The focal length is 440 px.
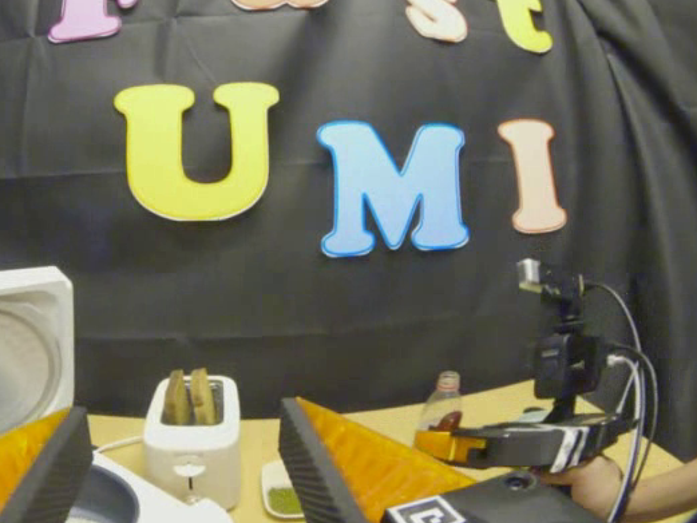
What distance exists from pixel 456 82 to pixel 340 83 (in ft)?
1.02

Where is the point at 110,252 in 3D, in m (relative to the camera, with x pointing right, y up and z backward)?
(-0.502, 0.017, -0.802)

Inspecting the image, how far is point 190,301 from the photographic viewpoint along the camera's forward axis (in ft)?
2.86

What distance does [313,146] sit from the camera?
0.90m

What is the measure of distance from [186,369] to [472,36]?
3.913 ft

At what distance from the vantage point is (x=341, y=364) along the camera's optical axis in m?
0.98

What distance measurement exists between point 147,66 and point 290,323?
0.74 m

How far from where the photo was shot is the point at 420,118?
95.4 cm

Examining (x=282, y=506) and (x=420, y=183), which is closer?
(x=282, y=506)

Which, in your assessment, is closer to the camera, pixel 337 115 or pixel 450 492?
pixel 450 492

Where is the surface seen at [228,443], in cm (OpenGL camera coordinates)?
(-14.2, -28.8, -52.5)

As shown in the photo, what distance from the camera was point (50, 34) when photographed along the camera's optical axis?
0.69 metres

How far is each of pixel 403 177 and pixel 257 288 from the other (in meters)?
0.43

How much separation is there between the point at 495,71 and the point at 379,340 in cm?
82.1

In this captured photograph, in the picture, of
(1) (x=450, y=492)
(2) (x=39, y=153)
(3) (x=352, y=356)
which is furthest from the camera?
(3) (x=352, y=356)

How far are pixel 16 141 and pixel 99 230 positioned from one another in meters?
0.32

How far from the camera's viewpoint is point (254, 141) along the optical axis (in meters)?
0.86

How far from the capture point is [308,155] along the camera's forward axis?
2.949 ft

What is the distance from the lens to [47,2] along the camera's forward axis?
0.67 metres

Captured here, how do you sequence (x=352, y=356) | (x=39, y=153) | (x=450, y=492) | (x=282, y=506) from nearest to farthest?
1. (x=450, y=492)
2. (x=282, y=506)
3. (x=39, y=153)
4. (x=352, y=356)

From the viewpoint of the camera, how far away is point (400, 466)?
0.11 metres

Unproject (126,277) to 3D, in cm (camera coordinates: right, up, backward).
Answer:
(-47.1, -4.6, -82.1)

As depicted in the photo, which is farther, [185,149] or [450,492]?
[185,149]
